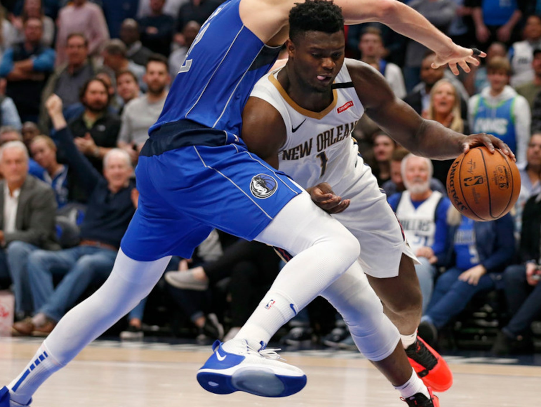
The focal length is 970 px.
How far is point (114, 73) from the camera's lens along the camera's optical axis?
10.5 meters

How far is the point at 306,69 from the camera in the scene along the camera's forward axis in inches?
131

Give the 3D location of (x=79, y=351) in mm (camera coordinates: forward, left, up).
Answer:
(3730, 726, -564)

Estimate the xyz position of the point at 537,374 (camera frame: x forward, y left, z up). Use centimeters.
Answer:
(617, -171, -109)

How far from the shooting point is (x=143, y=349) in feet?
24.6

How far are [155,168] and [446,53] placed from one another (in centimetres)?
114

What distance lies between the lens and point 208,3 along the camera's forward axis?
11.4 metres

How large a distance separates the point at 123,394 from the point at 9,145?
14.4 ft

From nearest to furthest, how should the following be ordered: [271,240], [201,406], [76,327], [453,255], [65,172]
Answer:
[271,240]
[76,327]
[201,406]
[453,255]
[65,172]

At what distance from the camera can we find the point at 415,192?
25.8 ft

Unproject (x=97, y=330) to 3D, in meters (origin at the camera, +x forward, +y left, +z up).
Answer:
(3.68, 0.65, -0.48)

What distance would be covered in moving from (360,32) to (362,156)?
227cm

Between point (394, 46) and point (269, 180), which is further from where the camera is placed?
point (394, 46)

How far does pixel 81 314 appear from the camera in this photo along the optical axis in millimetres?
3670

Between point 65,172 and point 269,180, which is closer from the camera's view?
point 269,180

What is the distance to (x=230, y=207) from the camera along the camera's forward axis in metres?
3.11

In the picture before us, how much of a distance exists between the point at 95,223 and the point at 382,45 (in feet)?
11.1

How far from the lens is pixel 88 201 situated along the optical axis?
8.80 m

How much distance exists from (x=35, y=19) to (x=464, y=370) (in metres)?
7.52

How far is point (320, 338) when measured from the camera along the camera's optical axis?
8.27m

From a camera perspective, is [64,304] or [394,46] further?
[394,46]

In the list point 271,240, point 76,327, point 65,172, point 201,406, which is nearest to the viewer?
point 271,240

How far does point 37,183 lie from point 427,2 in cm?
459
